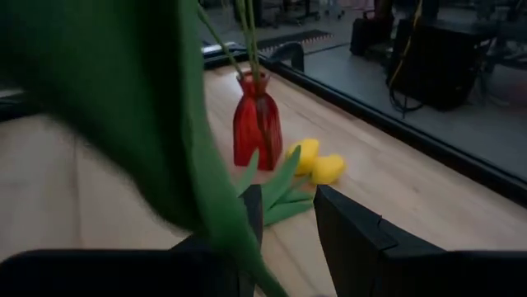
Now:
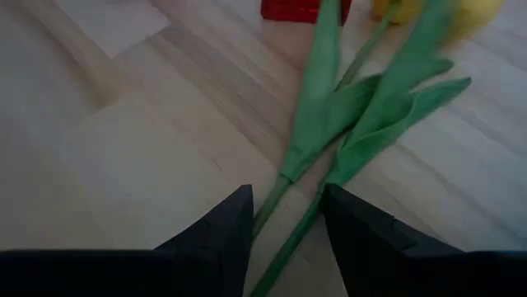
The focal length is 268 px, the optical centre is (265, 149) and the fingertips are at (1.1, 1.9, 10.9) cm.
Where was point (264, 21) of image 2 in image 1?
[235, 166]
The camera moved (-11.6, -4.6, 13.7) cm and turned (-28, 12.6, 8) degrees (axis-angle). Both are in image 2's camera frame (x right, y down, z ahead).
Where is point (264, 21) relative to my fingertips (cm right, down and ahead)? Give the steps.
Match in image 1: (235, 166)
Lens distortion: small
Without the rotation = (235, 166) rotated by (28, -12.6, -8) degrees = (159, 34)
Parallax in x = 159 - 264 = -105 px
Pixels from centre = 159 - 265 = -106 px
Depth = (focal length · move right - pixels from centre · move ahead) / parallax = (268 · (-11.6) - (-106) · 13.7) / (-105) = (-3108.8 - (-1452.2)) / (-105) = -1656.6 / (-105) = 15.8 cm
Right of the camera = (x - centre x) · depth / focal length = (264 - 265) · 15.8 / 268 = -0.1 cm
Down from the camera = (y - centre y) · depth / focal length = (21 - 149) · 15.8 / 268 = -7.5 cm
Offset = (right, down, depth) - fingertips = (-0.1, -7.5, 15.8) - (1.1, 1.9, 10.9) = (-1.2, -9.4, 4.9) cm
Is that point where the fingertips would close? no
